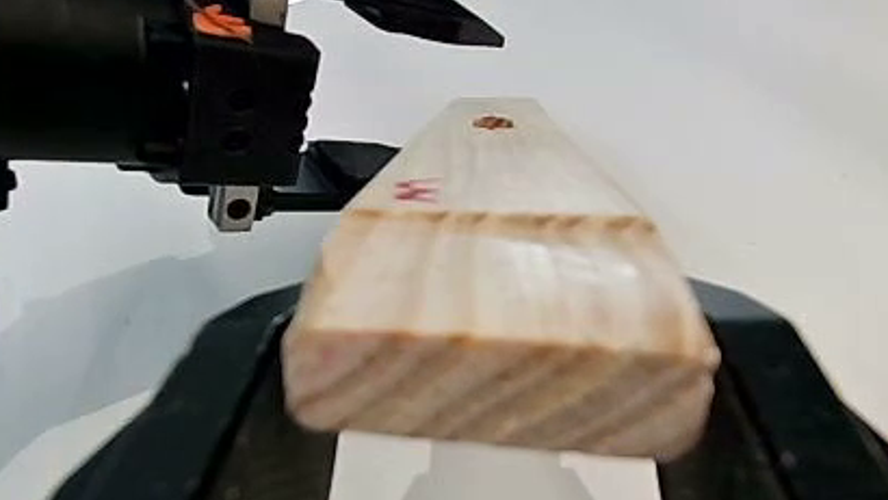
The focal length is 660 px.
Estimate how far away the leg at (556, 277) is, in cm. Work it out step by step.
Real size: about 4.1 cm
Opposite edges: (319, 255), (690, 290)
Size in the image = sqrt((690 - 319)^2 + (290 - 255)^2) = 373 px
Distance from the camera = focal length * real size / size in the image = 660 * 4.1 / 373 = 7.3 cm
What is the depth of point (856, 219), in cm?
24.3
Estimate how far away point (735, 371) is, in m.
0.065
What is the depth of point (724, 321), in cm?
7.1
